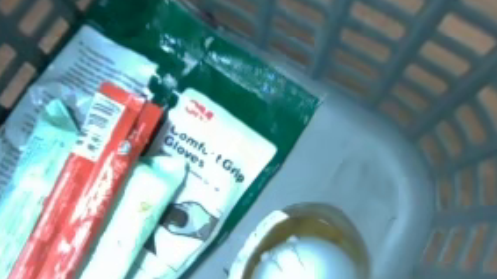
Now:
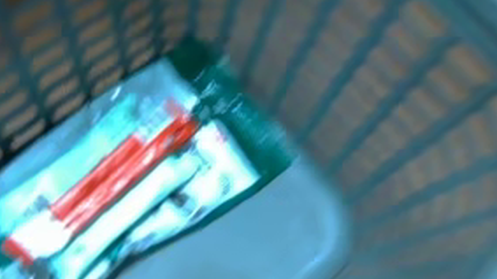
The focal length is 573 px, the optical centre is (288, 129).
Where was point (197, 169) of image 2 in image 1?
[185, 168]
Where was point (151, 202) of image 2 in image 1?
[139, 240]
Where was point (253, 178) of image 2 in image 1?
[270, 149]
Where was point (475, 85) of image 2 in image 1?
out of view
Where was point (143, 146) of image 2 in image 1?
[94, 165]
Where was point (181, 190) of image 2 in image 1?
[175, 205]
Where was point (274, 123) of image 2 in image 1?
[273, 61]
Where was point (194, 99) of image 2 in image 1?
[146, 66]
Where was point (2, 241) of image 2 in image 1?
out of view
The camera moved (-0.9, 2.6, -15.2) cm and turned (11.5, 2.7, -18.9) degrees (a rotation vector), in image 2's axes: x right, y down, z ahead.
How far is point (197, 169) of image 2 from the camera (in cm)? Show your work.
In image 1: (185, 168)
Lens distortion: small
With the camera's turn undone = (185, 168) rotated by (-11.5, -2.7, 18.9) degrees = (127, 244)
Parallax in y = 244 − 169 = 75 px
Pixels from centre = 244 − 129 = 115 px
Depth = (focal length × move down − pixels from centre × move ahead) ÷ parallax = (573 × 2.6 − 115 × (-15.2)) ÷ 75 = (1489.8 − (-1748)) ÷ 75 = 3237.8 ÷ 75 = 43.2 cm
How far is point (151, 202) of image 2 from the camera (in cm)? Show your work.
In image 1: (139, 240)
Lens distortion: small
With the camera's turn undone = (139, 240) rotated by (-11.5, -2.7, 18.9) degrees = (52, 302)
Parallax in y = 302 − 202 = 100 px
Pixels from centre = 302 − 129 = 173 px
Depth = (focal length × move down − pixels from centre × move ahead) ÷ parallax = (573 × 2.6 − 173 × (-15.2)) ÷ 100 = (1489.8 − (-2629.6)) ÷ 100 = 4119.4 ÷ 100 = 41.2 cm
